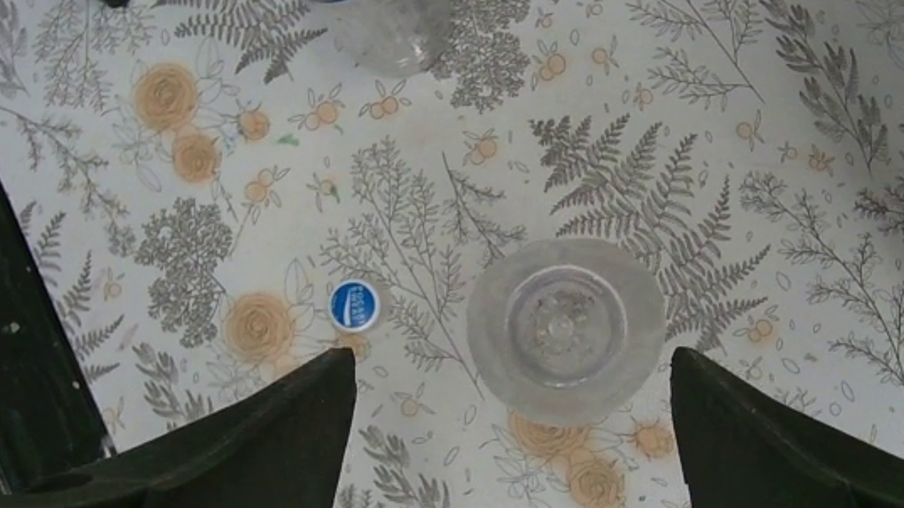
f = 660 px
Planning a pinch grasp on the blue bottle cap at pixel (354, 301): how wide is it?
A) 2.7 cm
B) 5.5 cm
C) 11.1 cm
A
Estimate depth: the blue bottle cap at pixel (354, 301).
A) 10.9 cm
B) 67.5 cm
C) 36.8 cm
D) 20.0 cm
C
